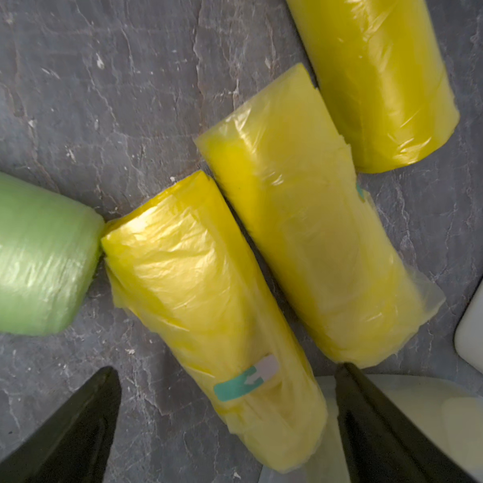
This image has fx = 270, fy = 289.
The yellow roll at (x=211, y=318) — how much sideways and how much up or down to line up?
left: 0.3 inches, up: 0.3 inches

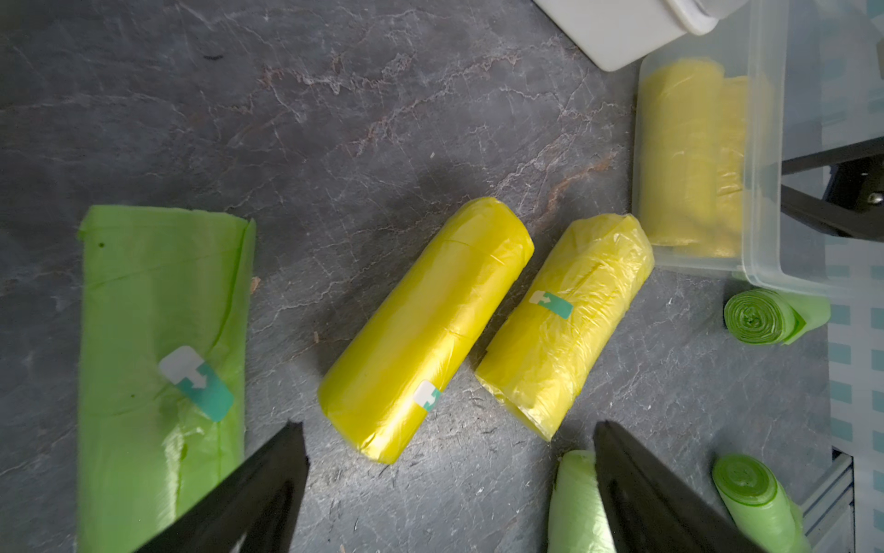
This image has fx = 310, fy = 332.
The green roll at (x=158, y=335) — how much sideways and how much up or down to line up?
left: 3.8 inches, up: 0.9 inches

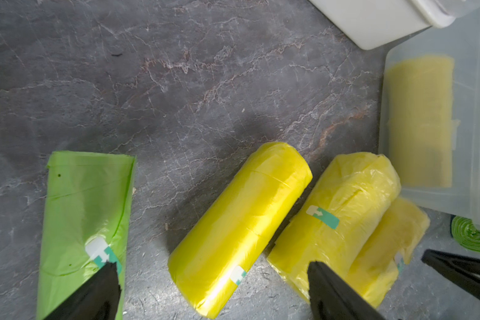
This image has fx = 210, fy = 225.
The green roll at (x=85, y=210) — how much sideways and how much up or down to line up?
left: 2.8 inches, up: 0.4 inches

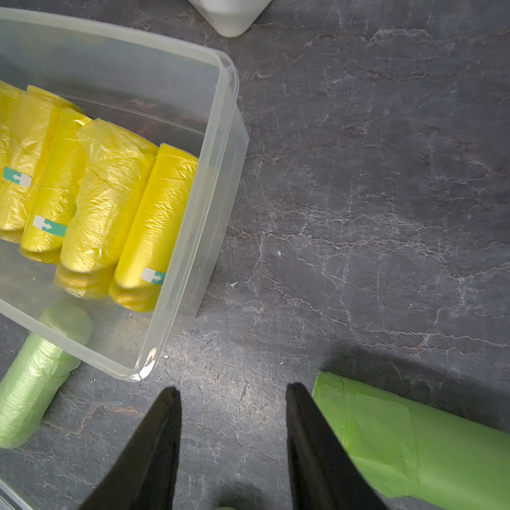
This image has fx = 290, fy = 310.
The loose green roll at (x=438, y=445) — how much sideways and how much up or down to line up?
right: 4.9 inches, down: 3.5 inches

